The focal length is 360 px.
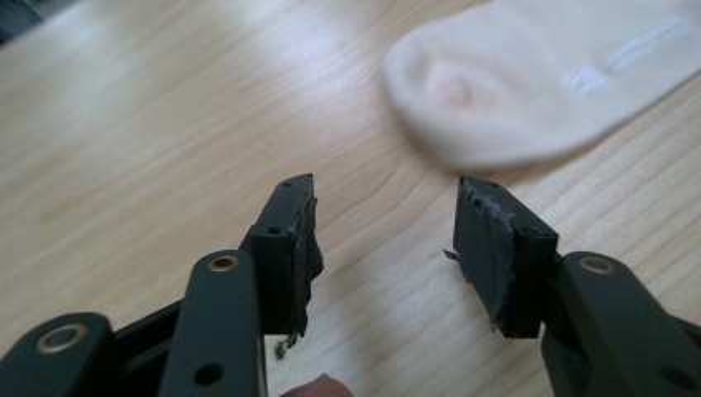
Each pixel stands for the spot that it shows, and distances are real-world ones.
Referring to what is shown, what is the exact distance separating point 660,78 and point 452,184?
8.1 centimetres

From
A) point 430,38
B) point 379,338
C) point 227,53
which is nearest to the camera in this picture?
point 379,338

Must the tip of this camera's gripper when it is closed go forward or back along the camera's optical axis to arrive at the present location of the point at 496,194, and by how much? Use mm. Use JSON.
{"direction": "back", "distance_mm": 28}

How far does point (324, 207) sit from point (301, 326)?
0.194ft

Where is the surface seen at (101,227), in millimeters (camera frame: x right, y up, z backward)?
(-114, -13, -163)

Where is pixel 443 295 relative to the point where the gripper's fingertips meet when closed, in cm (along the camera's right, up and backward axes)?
(1.8, -2.2, 0.6)

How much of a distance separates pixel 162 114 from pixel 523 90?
0.583 ft

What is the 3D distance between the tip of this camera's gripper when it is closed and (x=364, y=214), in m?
0.016

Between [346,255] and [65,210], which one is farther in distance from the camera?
[65,210]

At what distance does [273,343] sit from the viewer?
0.109 metres

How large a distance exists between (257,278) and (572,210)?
0.096 metres

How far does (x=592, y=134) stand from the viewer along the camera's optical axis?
0.395 feet

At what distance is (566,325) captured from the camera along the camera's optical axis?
0.065m

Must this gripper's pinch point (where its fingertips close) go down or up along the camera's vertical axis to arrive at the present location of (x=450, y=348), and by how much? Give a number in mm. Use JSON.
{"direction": "down", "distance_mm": 34}

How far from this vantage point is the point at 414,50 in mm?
164

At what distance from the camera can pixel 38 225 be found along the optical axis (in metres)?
0.176

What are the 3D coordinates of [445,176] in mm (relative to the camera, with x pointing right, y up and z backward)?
(34, 8, -128)

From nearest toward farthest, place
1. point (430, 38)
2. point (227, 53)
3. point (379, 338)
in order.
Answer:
point (379, 338) < point (430, 38) < point (227, 53)

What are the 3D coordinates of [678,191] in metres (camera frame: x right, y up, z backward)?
(0.096, 0.002, -0.104)

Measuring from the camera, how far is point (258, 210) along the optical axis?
143 millimetres

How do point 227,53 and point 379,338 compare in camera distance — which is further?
point 227,53

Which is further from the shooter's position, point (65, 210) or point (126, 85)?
point (126, 85)

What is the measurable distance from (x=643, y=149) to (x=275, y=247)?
0.389 feet

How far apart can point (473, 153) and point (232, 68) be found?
140 millimetres

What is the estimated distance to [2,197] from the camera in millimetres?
196

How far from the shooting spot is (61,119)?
221 millimetres

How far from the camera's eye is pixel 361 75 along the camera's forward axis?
16.6 centimetres
